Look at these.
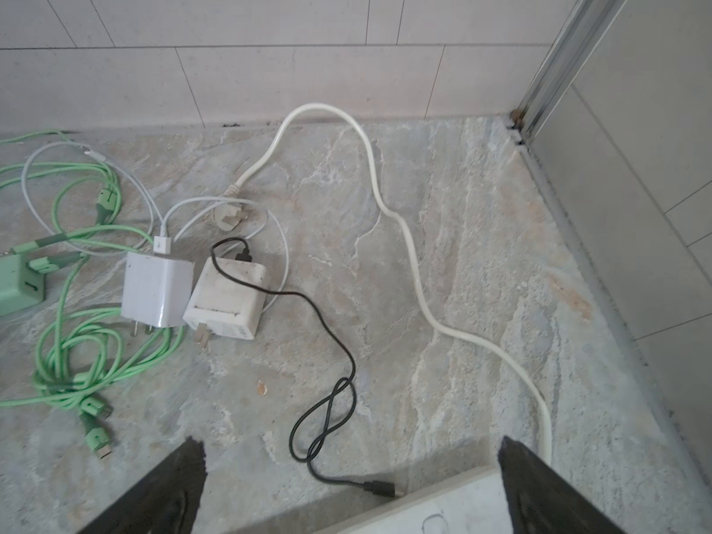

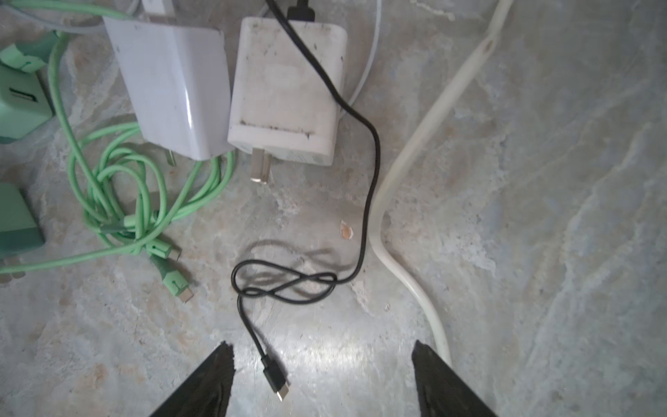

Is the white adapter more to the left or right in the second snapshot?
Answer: Left.
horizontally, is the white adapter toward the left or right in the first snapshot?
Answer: Left.
